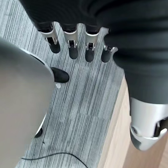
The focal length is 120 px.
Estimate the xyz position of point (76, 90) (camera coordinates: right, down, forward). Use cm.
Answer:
(-3.9, 3.6, 60.9)

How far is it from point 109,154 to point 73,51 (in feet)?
2.011

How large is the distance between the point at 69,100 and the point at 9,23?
447 millimetres

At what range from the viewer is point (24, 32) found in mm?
555

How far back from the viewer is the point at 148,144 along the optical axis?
76 mm

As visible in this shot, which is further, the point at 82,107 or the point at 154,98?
the point at 82,107

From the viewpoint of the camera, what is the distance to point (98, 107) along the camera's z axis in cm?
63.7

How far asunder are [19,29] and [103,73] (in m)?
0.453

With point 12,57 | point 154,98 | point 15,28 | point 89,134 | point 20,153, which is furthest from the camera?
point 89,134

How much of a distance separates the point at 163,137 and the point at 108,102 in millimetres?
364

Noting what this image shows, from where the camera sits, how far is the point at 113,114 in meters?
0.643

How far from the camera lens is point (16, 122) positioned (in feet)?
0.392

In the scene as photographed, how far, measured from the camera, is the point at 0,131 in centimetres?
10.3

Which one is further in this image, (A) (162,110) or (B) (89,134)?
(B) (89,134)

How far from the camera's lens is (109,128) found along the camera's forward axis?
2.123ft

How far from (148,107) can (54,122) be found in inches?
23.35

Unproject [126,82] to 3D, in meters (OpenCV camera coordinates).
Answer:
(0.025, -0.001, 0.068)

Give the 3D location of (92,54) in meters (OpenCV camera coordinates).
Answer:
(0.012, -0.042, 0.176)

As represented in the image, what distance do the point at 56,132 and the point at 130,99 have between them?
0.608 meters

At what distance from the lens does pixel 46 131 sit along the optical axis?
0.587 metres

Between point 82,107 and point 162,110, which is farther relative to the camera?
point 82,107

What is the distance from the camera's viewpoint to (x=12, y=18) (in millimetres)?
544

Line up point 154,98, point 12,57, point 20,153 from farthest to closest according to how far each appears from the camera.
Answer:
point 20,153
point 12,57
point 154,98
